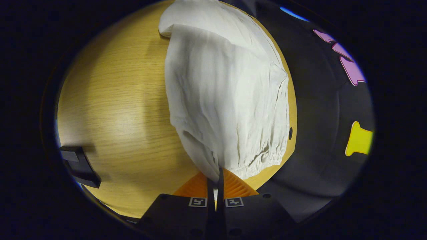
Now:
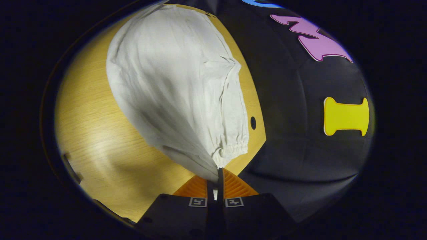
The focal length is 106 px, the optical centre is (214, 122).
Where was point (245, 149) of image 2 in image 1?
[279, 161]
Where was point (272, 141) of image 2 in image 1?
[298, 153]
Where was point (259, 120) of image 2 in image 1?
[294, 131]
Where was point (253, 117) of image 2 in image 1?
[291, 128]
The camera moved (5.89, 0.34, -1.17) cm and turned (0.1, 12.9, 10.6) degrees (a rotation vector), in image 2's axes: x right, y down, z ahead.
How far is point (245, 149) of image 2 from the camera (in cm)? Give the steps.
Match in image 1: (279, 161)
Lens distortion: too large to triangulate
Depth ≈ 30.5 cm
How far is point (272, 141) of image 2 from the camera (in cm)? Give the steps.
Match in image 1: (298, 153)
Lens distortion: too large to triangulate
Depth ≈ 51.4 cm
